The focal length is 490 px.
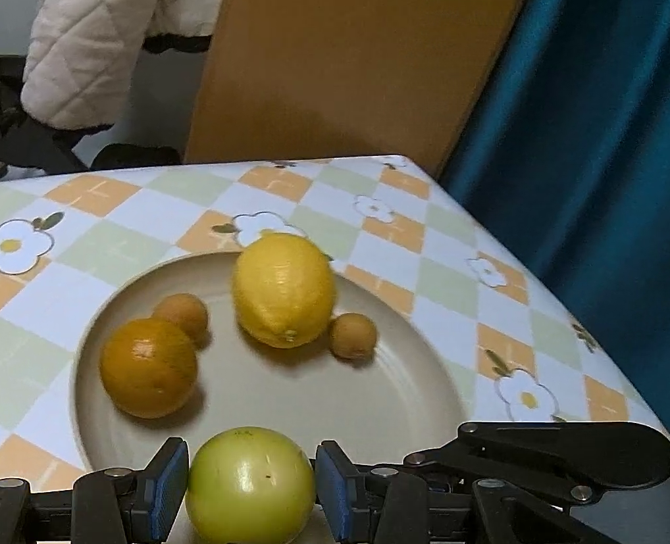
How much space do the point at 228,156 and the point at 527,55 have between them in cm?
38.4

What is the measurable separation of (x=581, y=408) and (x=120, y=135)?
1184 millimetres

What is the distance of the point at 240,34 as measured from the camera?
0.489 meters

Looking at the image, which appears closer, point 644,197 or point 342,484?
point 342,484

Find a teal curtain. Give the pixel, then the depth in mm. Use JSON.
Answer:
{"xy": [621, 152], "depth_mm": 479}

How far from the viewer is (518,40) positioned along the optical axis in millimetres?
506

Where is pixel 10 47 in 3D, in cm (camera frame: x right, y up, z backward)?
(-75.7, 59.4, -92.8)

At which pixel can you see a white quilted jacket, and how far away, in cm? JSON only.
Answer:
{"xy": [122, 2], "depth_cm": 52.8}

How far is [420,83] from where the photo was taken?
0.546 m

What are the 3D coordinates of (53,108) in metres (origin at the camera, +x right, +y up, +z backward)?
(-0.383, 0.246, -0.588)

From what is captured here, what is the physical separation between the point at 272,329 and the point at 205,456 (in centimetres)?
9.9

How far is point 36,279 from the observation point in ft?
0.808

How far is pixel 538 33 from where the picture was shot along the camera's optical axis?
48.7 cm

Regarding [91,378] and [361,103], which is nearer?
[91,378]

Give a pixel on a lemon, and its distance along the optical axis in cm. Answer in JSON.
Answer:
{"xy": [282, 289], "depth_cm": 23.8}

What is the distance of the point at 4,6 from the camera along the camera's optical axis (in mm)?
864

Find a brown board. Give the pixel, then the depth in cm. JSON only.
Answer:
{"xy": [358, 22], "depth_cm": 49.3}

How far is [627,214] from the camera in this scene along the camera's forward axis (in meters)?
0.482

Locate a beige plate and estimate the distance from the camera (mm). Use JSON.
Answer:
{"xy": [327, 408], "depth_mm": 249}

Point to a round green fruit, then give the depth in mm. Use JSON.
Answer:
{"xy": [252, 487], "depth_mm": 132}

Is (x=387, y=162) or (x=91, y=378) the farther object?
(x=387, y=162)

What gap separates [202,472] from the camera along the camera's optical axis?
138 millimetres

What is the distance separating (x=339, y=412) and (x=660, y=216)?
42.7 cm
